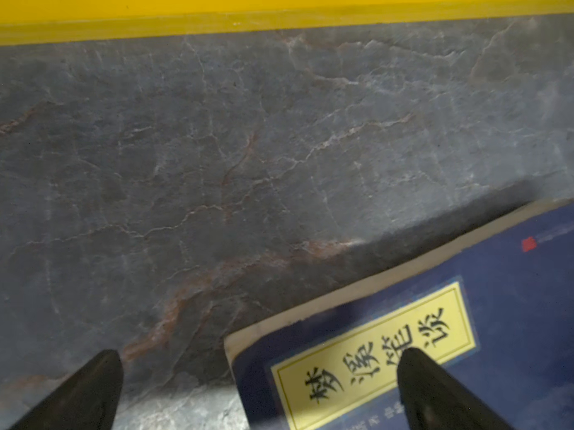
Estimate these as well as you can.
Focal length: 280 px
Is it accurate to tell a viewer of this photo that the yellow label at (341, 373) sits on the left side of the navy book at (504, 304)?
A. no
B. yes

B.

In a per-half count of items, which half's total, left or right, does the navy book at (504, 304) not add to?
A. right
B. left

B.

